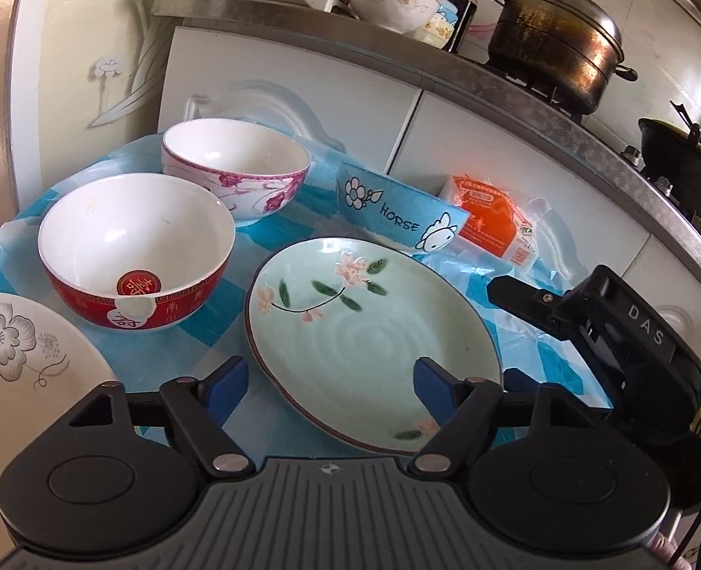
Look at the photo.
(1) Looking at this photo, is the pale green plate @ [372, 338] or the white cabinet doors @ [284, 92] farther from where the picture was taken?
Solution: From the camera's viewpoint, the farther of the pale green plate @ [372, 338] and the white cabinet doors @ [284, 92] is the white cabinet doors.
(2) Which has the larger depth value, the metal pot @ [558, 45] or the spot at [44, 266]?
Solution: Between the metal pot @ [558, 45] and the spot at [44, 266], the one lying at greater depth is the metal pot @ [558, 45].
(3) Give an estimate of the distance between the orange-and-white packet @ [493, 222] and the spot at [44, 266]. Measure in centimeters.
Solution: The spot at [44, 266] lies at a distance from the orange-and-white packet @ [493, 222] of about 38.8 cm.
(4) From the camera, how far is the orange-and-white packet @ [493, 222], in centimeters?
Solution: The range from the camera to the orange-and-white packet @ [493, 222] is 35.3 cm.
(5) If I'm looking through this camera, how far away is the spot at [476, 145], in centimeters?
Solution: The distance from the camera to the spot at [476, 145] comes out to 38.8 cm.
(6) Which of the spot at [313, 245] or the spot at [279, 512] is the shorter distance from the camera?
Solution: Between the spot at [313, 245] and the spot at [279, 512], the lens is nearest to the spot at [279, 512].
(7) How much greater is the camera distance to the red bowl @ [135, 254] than to the spot at [468, 440], in centimeters?
Solution: From the viewpoint, the red bowl @ [135, 254] is farther than the spot at [468, 440] by approximately 12.3 cm.
(8) How far does the camera sit from the spot at [247, 230], in centimeters?
Solution: The camera sees the spot at [247, 230] at a depth of 27.4 cm.
